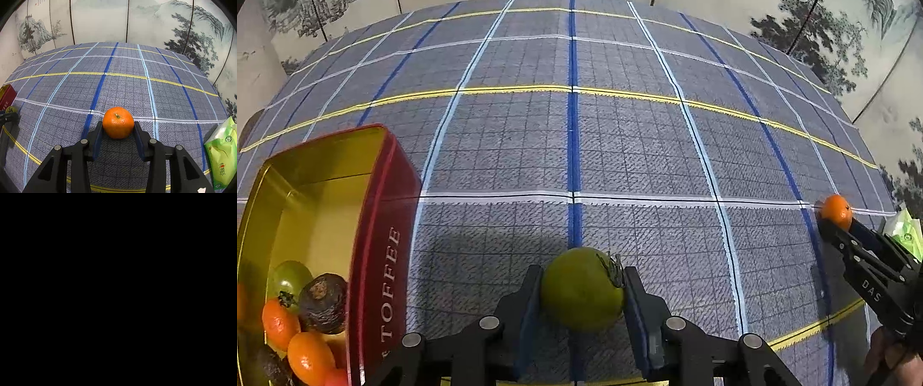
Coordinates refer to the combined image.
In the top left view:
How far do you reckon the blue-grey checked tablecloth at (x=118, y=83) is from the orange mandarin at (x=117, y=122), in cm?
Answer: Looks like 10.7 cm.
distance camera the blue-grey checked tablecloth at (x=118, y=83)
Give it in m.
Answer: It's about 0.187 m away.
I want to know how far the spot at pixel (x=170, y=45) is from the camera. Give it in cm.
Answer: 53.3 cm, roughly.
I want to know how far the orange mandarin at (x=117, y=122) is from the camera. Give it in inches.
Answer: Estimated at 3.9 in.
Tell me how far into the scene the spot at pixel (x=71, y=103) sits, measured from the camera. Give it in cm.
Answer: Its depth is about 15.1 cm.
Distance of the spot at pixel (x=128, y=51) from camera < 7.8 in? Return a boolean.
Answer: false
